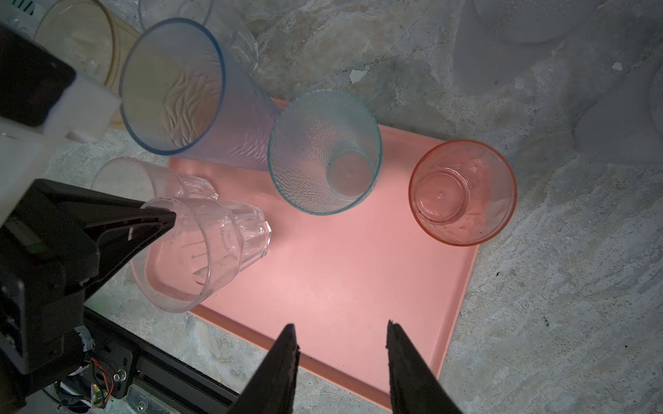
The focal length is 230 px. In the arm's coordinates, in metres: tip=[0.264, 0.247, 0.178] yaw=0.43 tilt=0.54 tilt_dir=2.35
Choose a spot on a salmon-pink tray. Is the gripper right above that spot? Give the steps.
Salmon-pink tray: at (353, 269)
Spot straight below the gripper: (368, 259)
Offset right in the picture ~ -0.018 m
Offset up in the picture ~ -0.012 m
Picture right, in the arm's axes = (cos(yaw), sin(yaw)) = (cos(0.43), sin(0.43)) = (0.909, 0.417)
Picture up, in the arm's axes = (-sin(yaw), cos(yaw)) = (-0.417, 0.909)
Move = offset right * picture right + offset up * picture up = -0.018 * (0.909, 0.417) + (-0.012) * (-0.417, 0.909) = (-0.011, -0.018) m
New position = tip + move = (0.264, 0.247) + (-0.011, -0.018) = (0.253, 0.229) m
Distance to move = sqrt((-0.011)**2 + (-0.018)**2) = 0.021 m
Lined up (within 0.02 m)? 0.021 >= 0.02, so no
